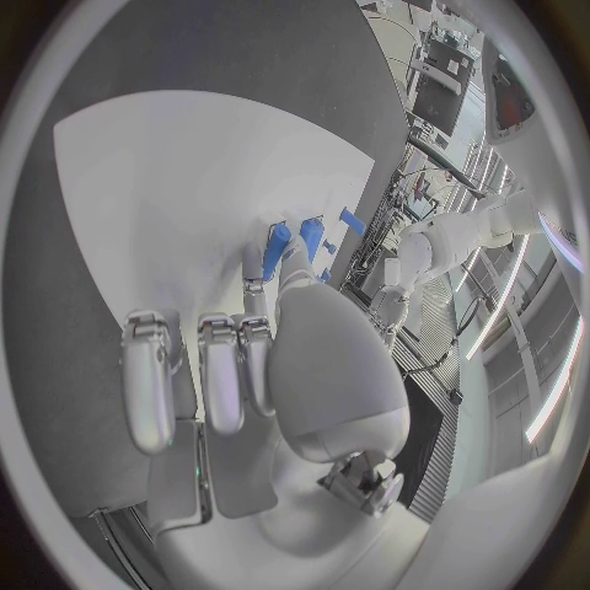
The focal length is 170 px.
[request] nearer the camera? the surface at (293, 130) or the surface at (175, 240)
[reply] the surface at (175, 240)
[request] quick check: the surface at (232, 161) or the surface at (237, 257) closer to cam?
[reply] the surface at (232, 161)
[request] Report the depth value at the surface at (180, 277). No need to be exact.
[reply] 0.09 m
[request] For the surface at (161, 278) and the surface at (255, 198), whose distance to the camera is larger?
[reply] the surface at (255, 198)
